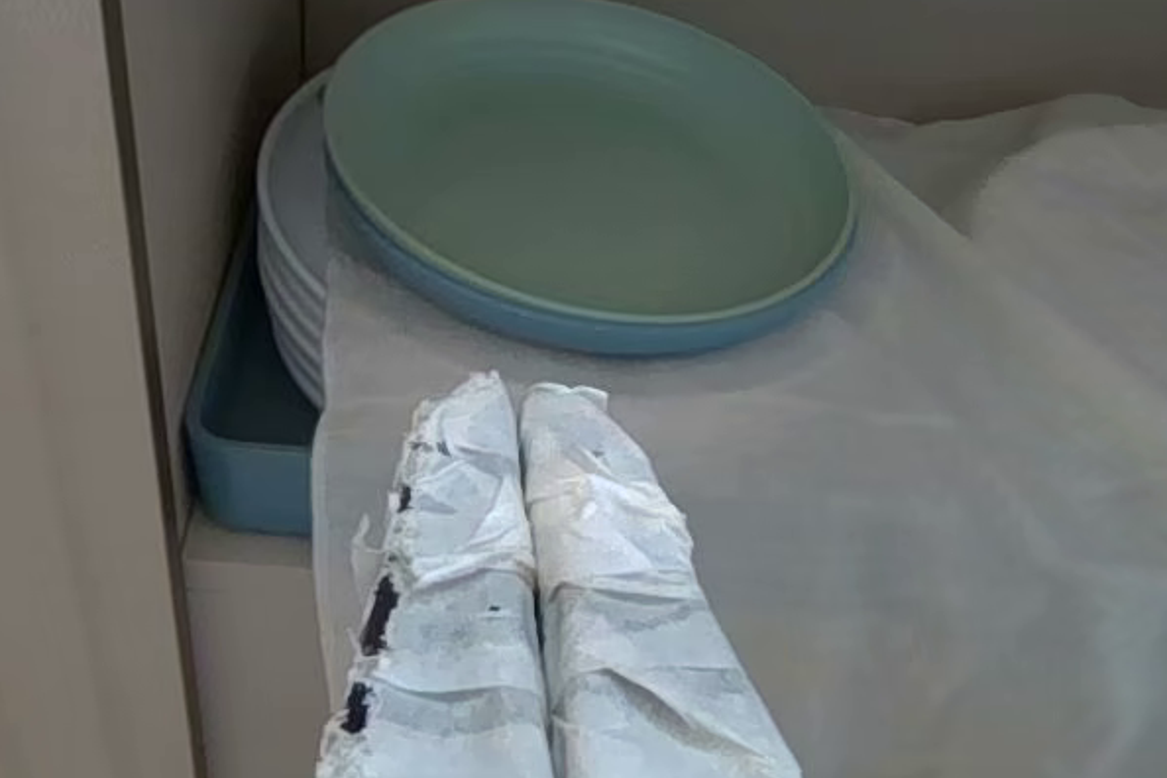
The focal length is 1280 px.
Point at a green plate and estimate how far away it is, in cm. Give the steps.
Position in the image: (584, 154)
Endpoints: (323, 114), (853, 237)
Size in pixels = √((853 − 323)² + (237 − 114)²) = 544 px
Physical size ≈ 18.6 cm
Distance from the camera = focal length × physical size ÷ size in pixels = 1280 × 18.6 ÷ 544 = 43.8 cm
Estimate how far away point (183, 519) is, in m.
0.390
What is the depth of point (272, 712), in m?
0.456
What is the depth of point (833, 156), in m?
0.468
